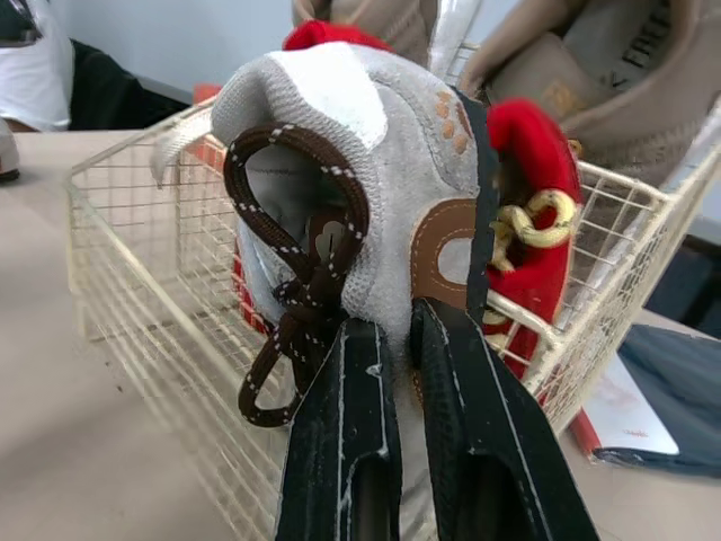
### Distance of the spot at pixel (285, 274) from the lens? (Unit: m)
That's 0.098 meters.

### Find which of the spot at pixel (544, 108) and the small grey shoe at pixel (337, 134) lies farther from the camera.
The spot at pixel (544, 108).

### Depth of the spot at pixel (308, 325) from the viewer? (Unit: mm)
The depth is 92 millimeters.

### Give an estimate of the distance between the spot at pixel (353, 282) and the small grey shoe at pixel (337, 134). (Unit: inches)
1.1 inches

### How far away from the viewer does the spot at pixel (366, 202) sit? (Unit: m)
The camera is 0.084 meters from the spot at pixel (366, 202).

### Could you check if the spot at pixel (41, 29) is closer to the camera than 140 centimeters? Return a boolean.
true

